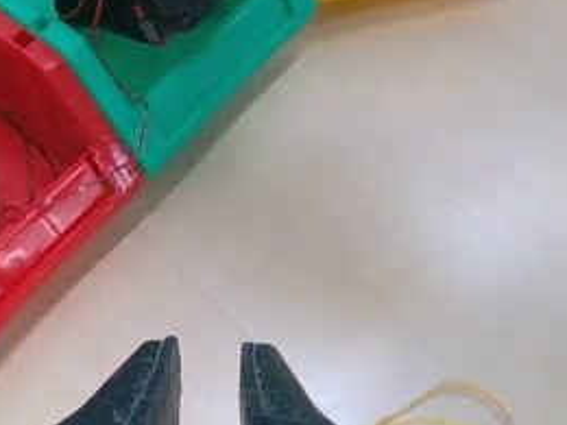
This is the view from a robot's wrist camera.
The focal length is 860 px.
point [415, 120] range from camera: 41.5 cm
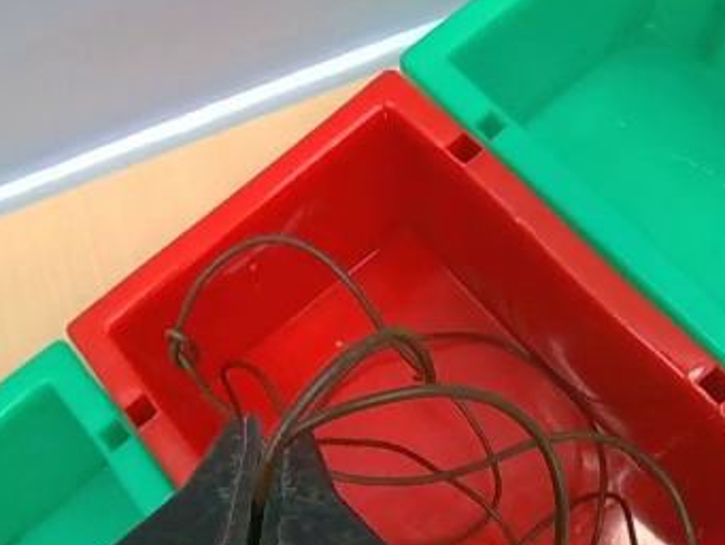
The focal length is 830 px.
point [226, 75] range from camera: 33.0 cm
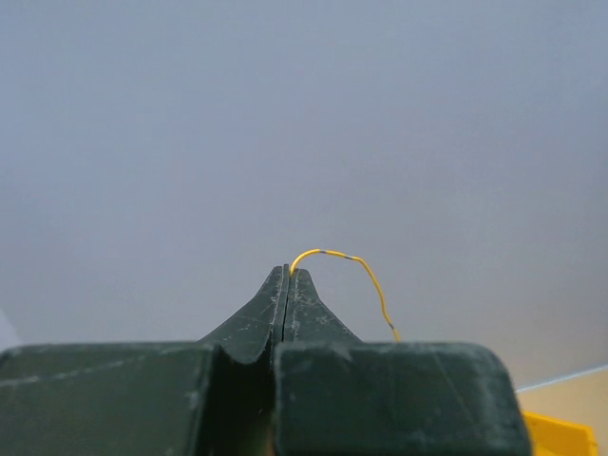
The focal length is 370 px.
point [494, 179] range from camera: 62.0 cm
